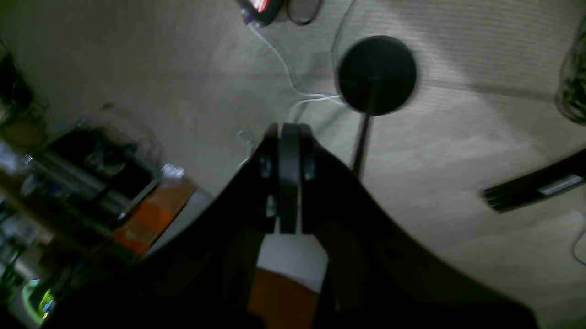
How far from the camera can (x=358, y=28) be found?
61.8 cm

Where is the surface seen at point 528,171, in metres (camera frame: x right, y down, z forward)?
(0.681, 0.020, 0.719)

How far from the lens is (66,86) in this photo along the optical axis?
1064 millimetres

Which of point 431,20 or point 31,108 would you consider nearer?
point 431,20

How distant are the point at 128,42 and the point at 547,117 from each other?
4.038 feet

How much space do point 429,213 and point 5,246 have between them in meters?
1.491

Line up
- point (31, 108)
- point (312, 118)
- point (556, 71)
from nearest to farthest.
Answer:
point (556, 71) → point (312, 118) → point (31, 108)

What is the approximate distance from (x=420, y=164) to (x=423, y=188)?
0.110 metres

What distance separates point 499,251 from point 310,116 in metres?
0.893

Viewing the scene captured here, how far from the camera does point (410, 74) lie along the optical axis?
62.7 cm

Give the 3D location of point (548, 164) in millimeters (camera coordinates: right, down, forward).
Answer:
(706, 0, 684)

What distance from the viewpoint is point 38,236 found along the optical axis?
0.953 meters

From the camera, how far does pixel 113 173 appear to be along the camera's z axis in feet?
3.311

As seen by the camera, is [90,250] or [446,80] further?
[90,250]

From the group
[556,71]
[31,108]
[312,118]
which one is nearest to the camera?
[556,71]

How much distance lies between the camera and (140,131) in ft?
3.592

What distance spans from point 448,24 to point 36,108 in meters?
1.725

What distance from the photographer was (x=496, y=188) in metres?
0.784

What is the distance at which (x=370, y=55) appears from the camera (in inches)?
24.65

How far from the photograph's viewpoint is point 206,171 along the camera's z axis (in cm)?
115.2

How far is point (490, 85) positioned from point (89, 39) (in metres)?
1.250

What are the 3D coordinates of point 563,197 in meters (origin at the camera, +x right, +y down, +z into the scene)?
(0.800, 0.097, 0.730)

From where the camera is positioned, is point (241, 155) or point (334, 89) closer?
point (334, 89)
